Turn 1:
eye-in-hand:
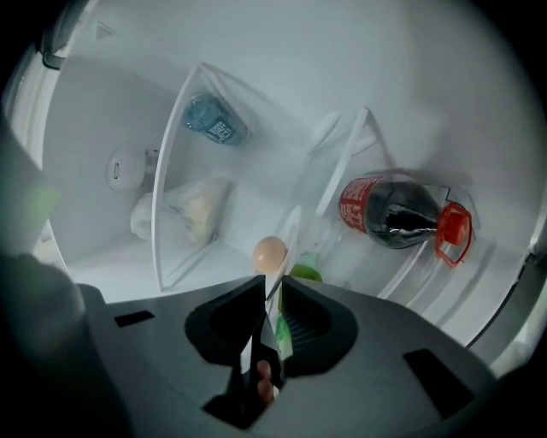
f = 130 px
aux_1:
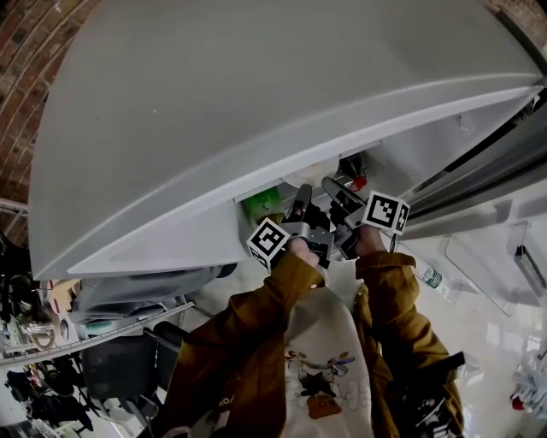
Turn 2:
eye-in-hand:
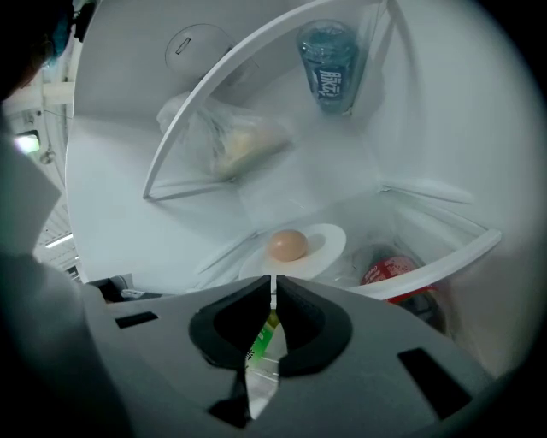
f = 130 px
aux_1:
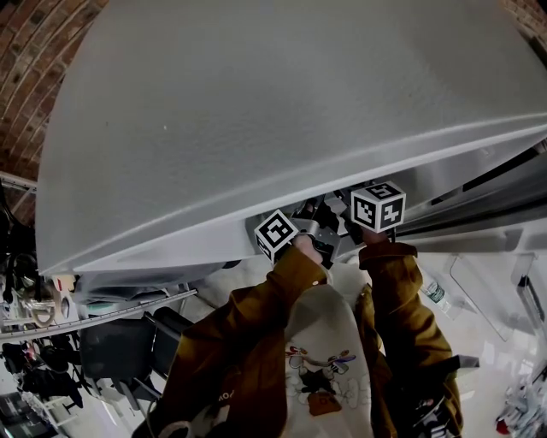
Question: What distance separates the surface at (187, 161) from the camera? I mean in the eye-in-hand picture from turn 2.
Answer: 26.8 centimetres

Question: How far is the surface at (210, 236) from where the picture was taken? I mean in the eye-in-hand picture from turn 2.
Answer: 29.3 centimetres

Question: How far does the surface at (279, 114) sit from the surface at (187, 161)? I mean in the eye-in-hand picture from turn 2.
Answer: 26.8 centimetres

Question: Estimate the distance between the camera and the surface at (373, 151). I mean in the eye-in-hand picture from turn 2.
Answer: 22.6 centimetres

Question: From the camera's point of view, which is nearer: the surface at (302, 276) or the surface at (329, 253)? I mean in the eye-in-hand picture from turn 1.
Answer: The surface at (302, 276)

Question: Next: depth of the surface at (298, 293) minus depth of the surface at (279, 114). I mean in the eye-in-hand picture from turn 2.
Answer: -22.1 centimetres

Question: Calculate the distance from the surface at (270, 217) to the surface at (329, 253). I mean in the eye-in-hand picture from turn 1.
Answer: 23.5 centimetres

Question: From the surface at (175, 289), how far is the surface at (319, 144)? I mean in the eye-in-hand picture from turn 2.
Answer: 44.1 centimetres

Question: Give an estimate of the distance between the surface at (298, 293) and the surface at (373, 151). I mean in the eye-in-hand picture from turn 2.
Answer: 31.7 centimetres

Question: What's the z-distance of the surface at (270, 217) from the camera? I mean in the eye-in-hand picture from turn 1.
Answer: 43.0 centimetres

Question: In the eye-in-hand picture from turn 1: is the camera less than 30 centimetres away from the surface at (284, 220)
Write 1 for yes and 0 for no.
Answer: 0

